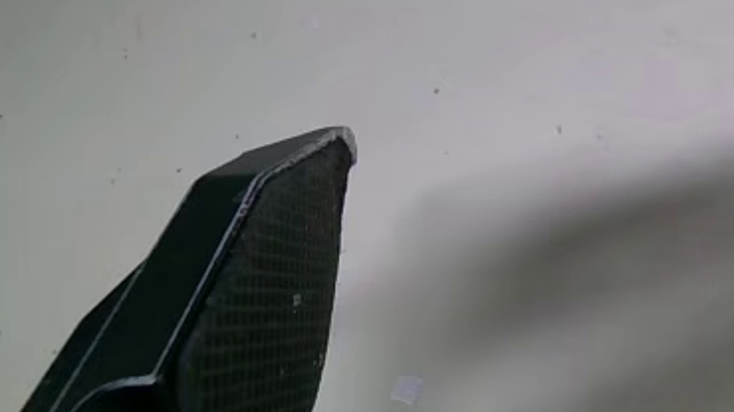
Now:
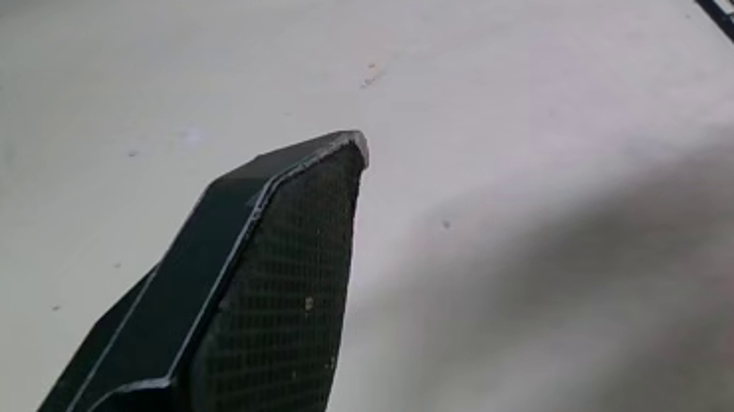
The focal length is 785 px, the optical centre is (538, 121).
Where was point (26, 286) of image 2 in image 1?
[150, 144]
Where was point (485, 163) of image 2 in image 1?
[598, 71]
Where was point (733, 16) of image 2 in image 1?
out of view
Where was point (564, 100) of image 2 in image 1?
[680, 19]
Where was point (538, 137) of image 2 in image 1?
[653, 52]
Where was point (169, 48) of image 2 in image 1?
out of view
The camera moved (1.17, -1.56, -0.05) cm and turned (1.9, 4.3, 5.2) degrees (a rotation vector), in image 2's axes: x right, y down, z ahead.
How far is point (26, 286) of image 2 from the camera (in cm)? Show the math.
Same point in image 1: (150, 144)
Lens distortion: small
Corrected for the turn = (150, 144) rotated by (-1.9, -4.3, -5.2) degrees = (78, 211)
Parallax in y = 211 - 286 = -75 px
Pixels from centre = 211 - 121 = 90 px
Depth = (focal length * move down - pixels from centre * move ahead) / parallax = (785 * (-1.56) - 90 * (-0.05)) / (-75) = (-1224.6 - (-4.5)) / (-75) = -1220.1 / (-75) = 16.3 cm
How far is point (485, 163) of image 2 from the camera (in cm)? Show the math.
Same point in image 1: (598, 71)
Lens distortion: small
Corrected for the turn = (598, 71) rotated by (-1.9, -4.3, -5.2) degrees = (535, 95)
Parallax in y = 95 - 163 = -68 px
Pixels from centre = 95 - 121 = -26 px
Depth = (focal length * move down - pixels from centre * move ahead) / parallax = (785 * (-1.56) - (-26) * (-0.05)) / (-68) = (-1224.6 - 1.3) / (-68) = -1225.9 / (-68) = 18.0 cm
